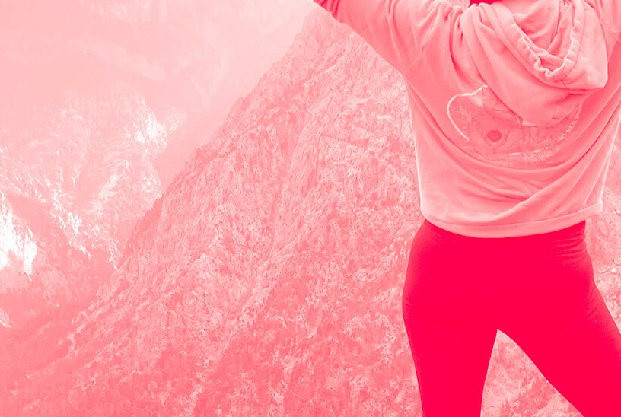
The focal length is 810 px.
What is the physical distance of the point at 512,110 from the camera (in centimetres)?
359

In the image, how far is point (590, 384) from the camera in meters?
4.08

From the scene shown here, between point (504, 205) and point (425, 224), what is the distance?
1.45 feet

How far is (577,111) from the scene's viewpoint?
12.1ft

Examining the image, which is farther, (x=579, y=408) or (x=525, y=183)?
(x=579, y=408)

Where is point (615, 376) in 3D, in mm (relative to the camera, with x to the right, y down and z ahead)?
(1396, 781, 4022)

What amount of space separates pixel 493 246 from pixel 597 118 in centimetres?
71

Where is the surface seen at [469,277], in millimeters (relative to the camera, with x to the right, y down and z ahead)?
(716, 316, 3874)

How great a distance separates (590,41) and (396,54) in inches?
30.5

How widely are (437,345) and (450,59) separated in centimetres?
144

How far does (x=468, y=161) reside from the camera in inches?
147

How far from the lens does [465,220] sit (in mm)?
3742

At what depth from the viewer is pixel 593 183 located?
3914 millimetres

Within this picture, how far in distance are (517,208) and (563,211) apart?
23cm

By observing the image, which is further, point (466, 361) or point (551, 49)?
point (466, 361)

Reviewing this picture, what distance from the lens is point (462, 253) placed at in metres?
3.85

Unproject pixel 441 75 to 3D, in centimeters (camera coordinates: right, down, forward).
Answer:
(55, -57, 360)

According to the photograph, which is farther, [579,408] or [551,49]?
[579,408]

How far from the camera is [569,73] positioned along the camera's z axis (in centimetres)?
342

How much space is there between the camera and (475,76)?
3.57 m

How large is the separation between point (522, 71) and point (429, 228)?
0.95 metres
